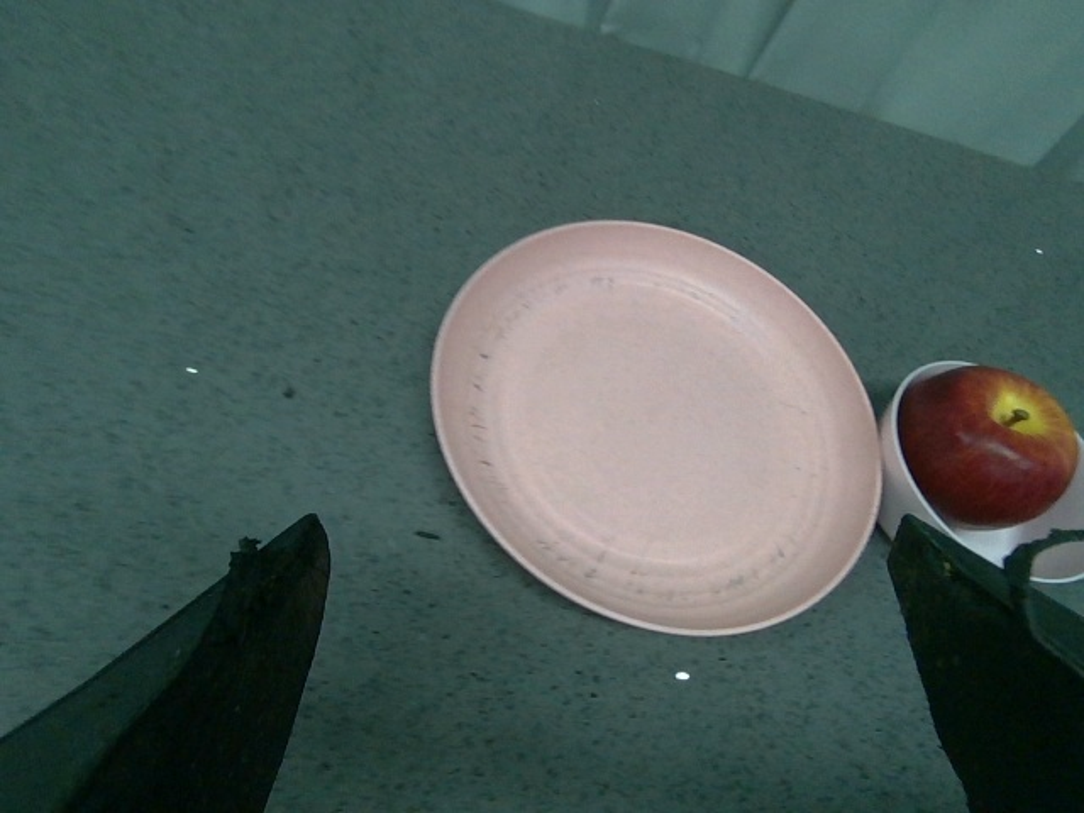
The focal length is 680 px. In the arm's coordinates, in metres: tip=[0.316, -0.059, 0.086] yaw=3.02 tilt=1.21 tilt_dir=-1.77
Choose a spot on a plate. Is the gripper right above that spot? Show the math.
Plate: at (652, 425)
Going straight down, the gripper lands at: (451, 785)
Offset right in the picture ≈ 0.084 m
Offset up in the picture ≈ 0.163 m
Picture right, in the arm's axes = (cos(yaw), sin(yaw)) = (cos(3.02), sin(3.02)) = (-0.993, 0.121)
Picture up, in the arm's axes = (-sin(yaw), cos(yaw)) = (-0.121, -0.993)
Move = offset right × picture right + offset up × picture up = 0.084 × (-0.993, 0.121) + 0.163 × (-0.121, -0.993) = (-0.103, -0.152) m
New position = tip + move = (0.316, -0.059) + (-0.103, -0.152) = (0.213, -0.211) m
Distance to move = √((-0.103)² + (-0.152)²) = 0.184 m
Lined up (within 0.02 m)? 0.184 ≥ 0.02, so no
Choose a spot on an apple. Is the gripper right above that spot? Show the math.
Apple: at (986, 444)
Going straight down, the gripper lands at: (451, 785)
Offset right in the picture ≈ 0.221 m
Offset up in the picture ≈ 0.134 m
Picture right, in the arm's axes = (cos(yaw), sin(yaw)) = (cos(3.02), sin(3.02)) = (-0.993, 0.121)
Picture up, in the arm's axes = (-sin(yaw), cos(yaw)) = (-0.121, -0.993)
Move = offset right × picture right + offset up × picture up = 0.221 × (-0.993, 0.121) + 0.134 × (-0.121, -0.993) = (-0.236, -0.106) m
New position = tip + move = (0.316, -0.059) + (-0.236, -0.106) = (0.080, -0.165) m
Distance to move = √((-0.236)² + (-0.106)²) = 0.259 m
Lined up (within 0.02 m)? 0.259 ≥ 0.02, so no
